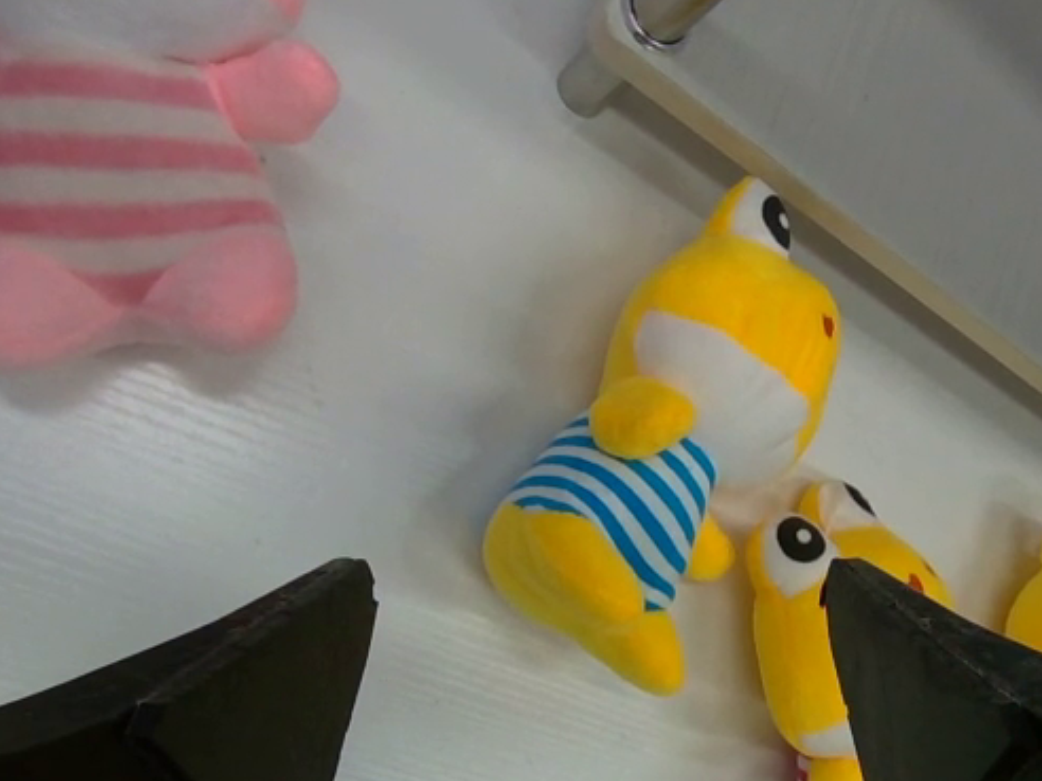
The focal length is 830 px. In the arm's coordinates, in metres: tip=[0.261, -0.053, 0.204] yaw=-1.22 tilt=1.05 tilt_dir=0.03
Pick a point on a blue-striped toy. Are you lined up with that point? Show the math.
Blue-striped toy: at (721, 360)
Spot straight below the gripper: (373, 560)
Offset right in the picture ≈ 0.104 m
Offset up in the picture ≈ 0.072 m
Picture right, in the arm's axes = (cos(yaw), sin(yaw)) = (cos(-1.22), sin(-1.22)) = (0.344, -0.939)
Picture up, in the arm's axes = (-sin(yaw), cos(yaw)) = (0.939, 0.344)
Move = offset right · picture right + offset up · picture up = 0.104 · (0.344, -0.939) + 0.072 · (0.939, 0.344) = (0.103, -0.073) m
Target = tip + move = (0.261, -0.053) + (0.103, -0.073) = (0.364, -0.126) m
Distance to move = √(0.103² + (-0.073)²) = 0.126 m
Lined up (within 0.02 m)? 0.126 ≥ 0.02, so no
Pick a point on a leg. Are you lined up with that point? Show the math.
Leg: at (20, 314)
Spot straight below the gripper: (373, 560)
Offset right in the picture ≈ -0.107 m
Offset up in the picture ≈ 0.068 m
Picture right, in the arm's axes = (cos(yaw), sin(yaw)) = (cos(-1.22), sin(-1.22)) = (0.344, -0.939)
Picture up, in the arm's axes = (-sin(yaw), cos(yaw)) = (0.939, 0.344)
Move = offset right · picture right + offset up · picture up = -0.107 · (0.344, -0.939) + 0.068 · (0.939, 0.344) = (0.027, 0.124) m
Target = tip + move = (0.261, -0.053) + (0.027, 0.124) = (0.288, 0.071) m
Distance to move = √(0.027² + 0.124²) = 0.127 m
Lined up (within 0.02 m)? 0.127 ≥ 0.02, so no
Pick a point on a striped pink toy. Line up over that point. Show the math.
Striped pink toy: at (109, 106)
Spot straight below the gripper: (373, 560)
Offset right in the picture ≈ -0.088 m
Offset up in the picture ≈ 0.123 m
Picture right, in the arm's axes = (cos(yaw), sin(yaw)) = (cos(-1.22), sin(-1.22)) = (0.344, -0.939)
Picture up, in the arm's axes = (-sin(yaw), cos(yaw)) = (0.939, 0.344)
Move = offset right · picture right + offset up · picture up = -0.088 · (0.344, -0.939) + 0.123 · (0.939, 0.344) = (0.085, 0.125) m
Target = tip + move = (0.261, -0.053) + (0.085, 0.125) = (0.346, 0.072) m
Distance to move = √(0.085² + 0.125²) = 0.151 m
Lined up to begin with (within 0.02 m)? 0.151 ≥ 0.02, so no
